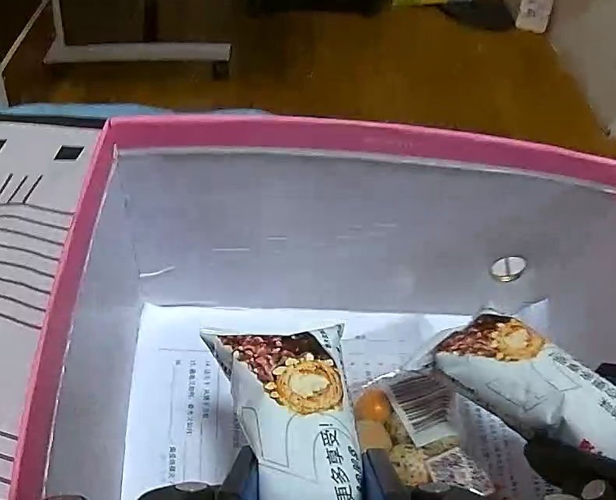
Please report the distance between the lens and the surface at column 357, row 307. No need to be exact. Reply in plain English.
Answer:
About 27 centimeters from the camera.
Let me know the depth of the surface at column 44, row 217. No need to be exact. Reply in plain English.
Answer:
28 centimeters or so.
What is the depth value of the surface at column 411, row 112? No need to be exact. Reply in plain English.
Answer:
Depth: 113 centimeters.
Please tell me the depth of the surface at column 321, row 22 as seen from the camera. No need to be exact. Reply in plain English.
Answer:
It's roughly 131 centimeters from the lens.
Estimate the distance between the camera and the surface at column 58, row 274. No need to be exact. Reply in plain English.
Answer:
About 14 centimeters.
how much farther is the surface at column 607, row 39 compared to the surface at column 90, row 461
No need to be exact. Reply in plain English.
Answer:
Roughly 102 centimeters.
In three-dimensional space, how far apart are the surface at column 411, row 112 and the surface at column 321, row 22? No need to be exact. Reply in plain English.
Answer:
I get 36 centimeters.
